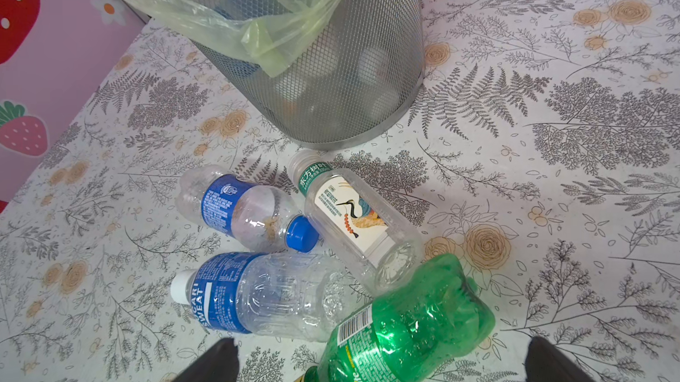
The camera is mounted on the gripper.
For the bird-label bottle at (370,235) to get to the blue-capped bottle at (250,211), it must be dragged across the image to the left.
Sliding the blue-capped bottle at (250,211) over to the green bottle at (426,323) would move it in the image in this vertical direction: down.
toward the blue-capped bottle at (250,211), the camera-relative depth direction for the green bottle at (426,323): farther
the location of the green bottle at (426,323) relative to the bird-label bottle at (370,235), in camera left/right, up/down, forward/back: 0.037 m to the right, 0.048 m down and 0.031 m back
